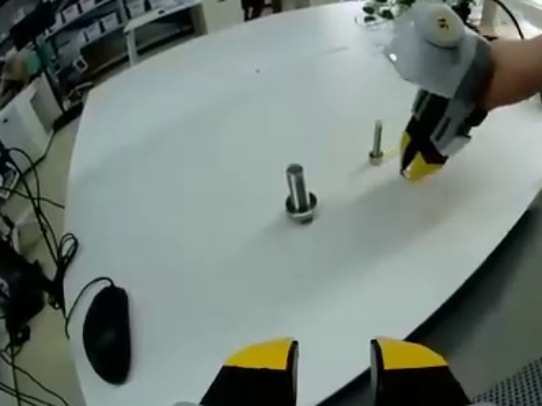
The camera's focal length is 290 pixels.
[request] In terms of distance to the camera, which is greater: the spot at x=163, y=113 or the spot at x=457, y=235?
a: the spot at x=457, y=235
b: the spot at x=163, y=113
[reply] b: the spot at x=163, y=113
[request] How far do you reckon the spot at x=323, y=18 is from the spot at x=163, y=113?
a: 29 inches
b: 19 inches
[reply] a: 29 inches
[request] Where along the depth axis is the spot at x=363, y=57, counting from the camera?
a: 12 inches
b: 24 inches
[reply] b: 24 inches
